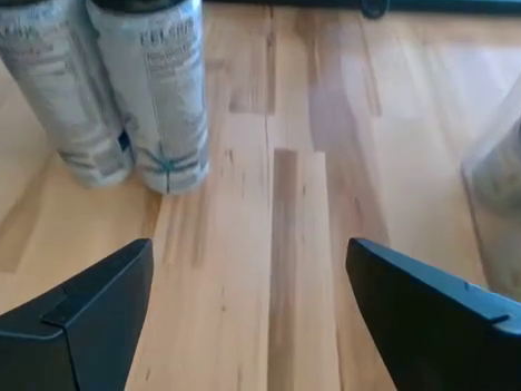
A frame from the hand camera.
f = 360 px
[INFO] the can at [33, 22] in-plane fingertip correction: 101 mm left / 71 mm up.
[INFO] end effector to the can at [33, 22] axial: 95 mm.
